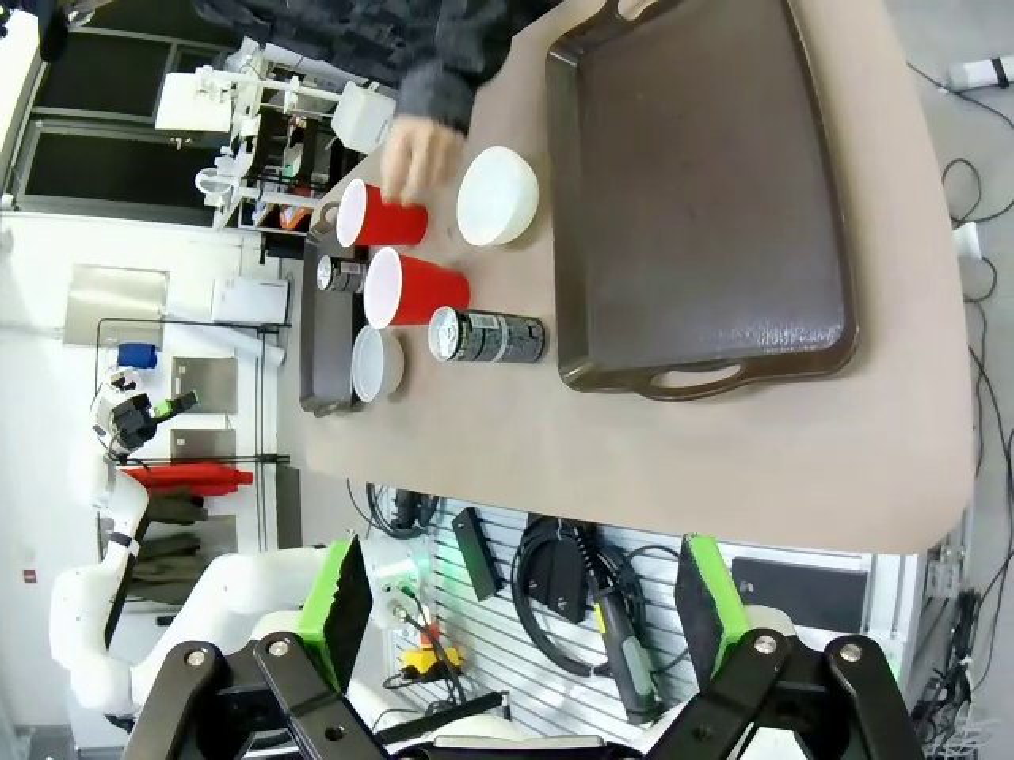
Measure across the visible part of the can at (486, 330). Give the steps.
True size ~ 4.8 cm
Edge pixels: (485, 362), (488, 313)
Size in the image = sqrt((488 - 485)**2 + (362 - 313)**2) = 49 px
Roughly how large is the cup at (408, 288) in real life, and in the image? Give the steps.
True size ~ 13.1 cm
Edge pixels: (365, 288), (469, 288)
Size in the image = 469 - 365 = 104 px
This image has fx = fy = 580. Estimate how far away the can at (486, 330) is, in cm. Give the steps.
Depth = focal length * true size / size in the image = 580 * 4.8 / 49 = 56.8 cm
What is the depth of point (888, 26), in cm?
29.8
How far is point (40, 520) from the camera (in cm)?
284.8
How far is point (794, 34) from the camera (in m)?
0.346
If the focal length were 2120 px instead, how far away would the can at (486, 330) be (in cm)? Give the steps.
Depth = focal length * true size / size in the image = 2120 * 4.8 / 49 = 207.7 cm
